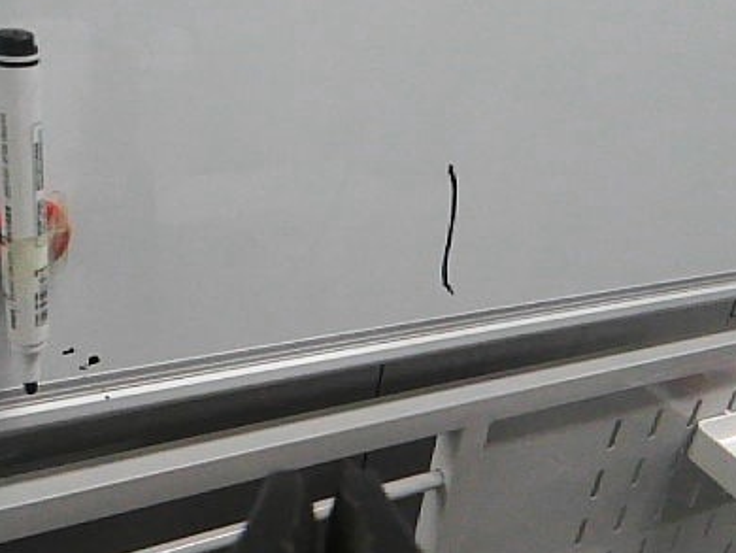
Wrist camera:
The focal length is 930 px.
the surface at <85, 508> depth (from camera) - 0.406 m
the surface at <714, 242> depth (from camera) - 0.589 m
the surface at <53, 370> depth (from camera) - 0.372 m
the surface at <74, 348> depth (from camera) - 0.372 m
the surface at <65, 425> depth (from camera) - 0.387 m
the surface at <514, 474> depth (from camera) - 0.590 m
